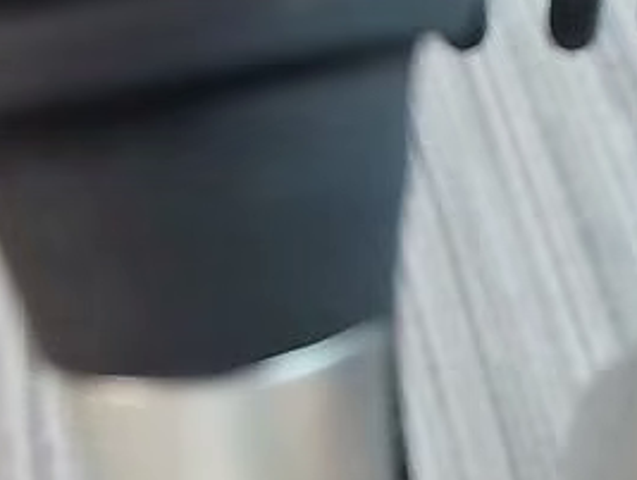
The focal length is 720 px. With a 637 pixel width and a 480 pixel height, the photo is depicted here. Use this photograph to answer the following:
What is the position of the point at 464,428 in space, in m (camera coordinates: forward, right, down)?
(0.590, 0.120, 0.156)

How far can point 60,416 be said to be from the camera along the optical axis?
0.867m

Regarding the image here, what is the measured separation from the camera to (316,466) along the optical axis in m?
0.097

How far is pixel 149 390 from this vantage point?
9.6cm

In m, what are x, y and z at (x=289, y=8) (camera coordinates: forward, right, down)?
(0.070, -0.003, -0.022)

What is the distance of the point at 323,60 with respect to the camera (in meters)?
0.074

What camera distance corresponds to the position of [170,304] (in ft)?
0.294

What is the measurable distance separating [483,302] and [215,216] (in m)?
0.548

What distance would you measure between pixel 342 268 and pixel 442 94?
2.032ft

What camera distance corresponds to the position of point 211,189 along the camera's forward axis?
8.1cm

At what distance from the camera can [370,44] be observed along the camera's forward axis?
74mm

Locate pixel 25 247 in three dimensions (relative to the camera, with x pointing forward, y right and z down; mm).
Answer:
(91, -33, 1)

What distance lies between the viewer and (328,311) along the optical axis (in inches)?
3.55

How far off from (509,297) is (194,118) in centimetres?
54.8

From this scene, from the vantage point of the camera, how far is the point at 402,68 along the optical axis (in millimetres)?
79
